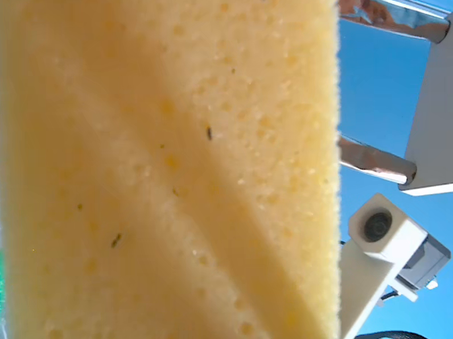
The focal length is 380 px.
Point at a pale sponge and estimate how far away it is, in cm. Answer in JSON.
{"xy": [163, 30], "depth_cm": 7.3}
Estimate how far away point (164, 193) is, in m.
0.075
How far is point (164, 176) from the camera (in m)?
0.075
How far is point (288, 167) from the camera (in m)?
0.077
